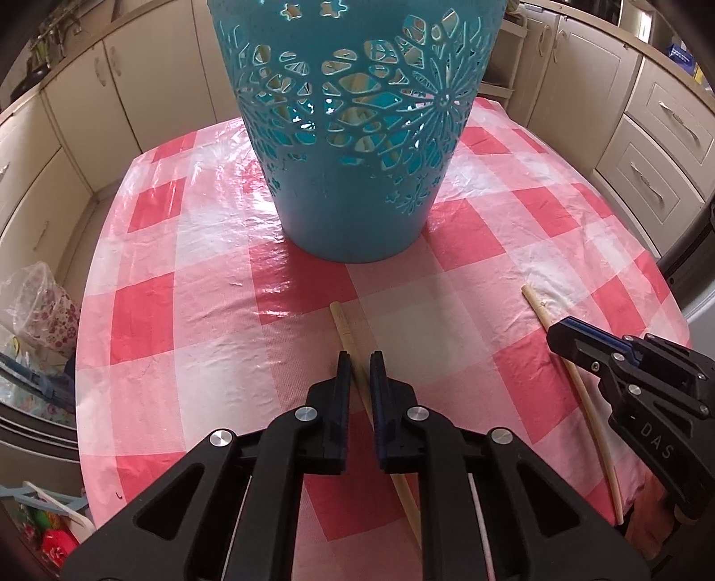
The distance from the camera to the surface at (483, 462) is 6.0 centimeters.
The distance separating the surface at (163, 316) and the surface at (239, 194) is roughly 11.0 centimeters.
Judging by eye, the surface at (239, 134) is 24.4 centimeters from the camera.
Of the surface at (443, 408) and the surface at (497, 431), the one with the larger depth is the surface at (443, 408).
The estimated depth of the surface at (239, 194) from the camera is 19.3 centimeters.
